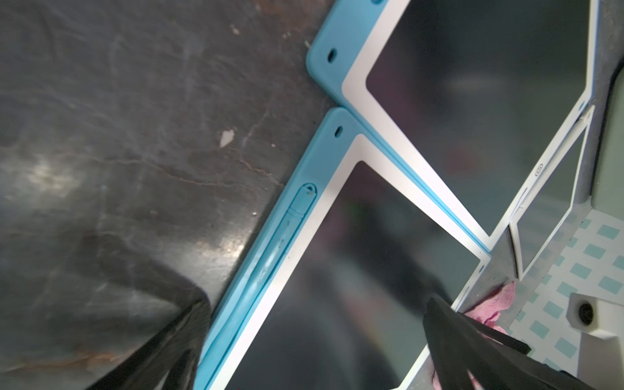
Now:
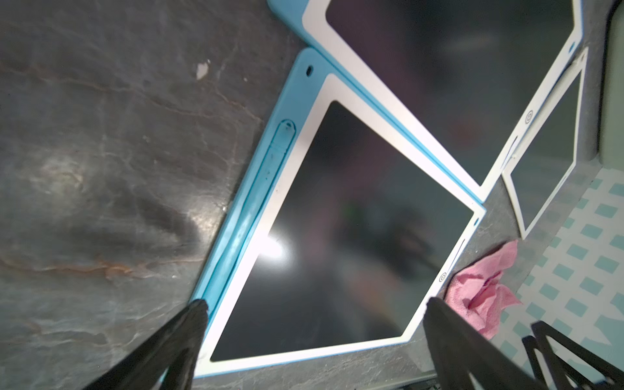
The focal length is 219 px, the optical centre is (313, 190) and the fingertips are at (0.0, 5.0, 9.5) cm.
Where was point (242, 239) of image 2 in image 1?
[246, 310]
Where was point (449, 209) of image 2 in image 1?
[459, 259]
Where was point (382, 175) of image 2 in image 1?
[398, 231]
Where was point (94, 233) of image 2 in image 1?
[78, 321]
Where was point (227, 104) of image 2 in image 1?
[250, 171]
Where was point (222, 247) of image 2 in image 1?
[224, 320]
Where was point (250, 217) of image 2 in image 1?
[256, 287]
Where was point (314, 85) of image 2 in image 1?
[341, 146]
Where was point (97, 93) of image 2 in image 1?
[100, 166]
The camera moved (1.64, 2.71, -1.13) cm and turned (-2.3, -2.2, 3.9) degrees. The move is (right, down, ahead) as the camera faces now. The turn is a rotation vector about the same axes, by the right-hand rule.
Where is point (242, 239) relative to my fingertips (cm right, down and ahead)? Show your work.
Match in image 1: (246, 310)
Lens distortion: small
Corrected for the turn = (246, 310) rotated by (2.3, 2.2, -3.9) degrees = (264, 302)
Parallax in y = 302 - 239 = 63 px
Pixels from centre = 302 - 190 = 112 px
Depth = (focal length * move down - pixels from centre * move ahead) / parallax = (219 * 2.71 - 112 * (-1.13)) / 63 = (593.49 - (-126.56)) / 63 = 720.05 / 63 = 11.4 cm
Right of the camera ~ -3.7 cm
Down from the camera ~ 2.4 cm
From the fingertips = (right, down, depth) - fingertips = (-3.7, 2.4, 11.4) - (0.0, 5.0, 9.5) = (-3.7, -2.6, 1.9) cm
Is that point where the fingertips would close? no
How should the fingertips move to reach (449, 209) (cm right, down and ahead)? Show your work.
Match in image 1: (459, 259)
Lens distortion: small, but non-square pixels can throw off triangulation
Depth by eye ~ 22.3 cm
Right of the camera = (x - centre x) * depth / focal length = (449 - 313) * 22.3 / 219 = 13.8 cm
Down from the camera = (y - centre y) * depth / focal length = (209 - 190) * 22.3 / 219 = 1.9 cm
From the fingertips = (right, down, depth) - fingertips = (13.8, 1.9, 22.3) - (0.0, 5.0, 9.5) = (13.8, -3.1, 12.8) cm
Is that point where the fingertips would close? no
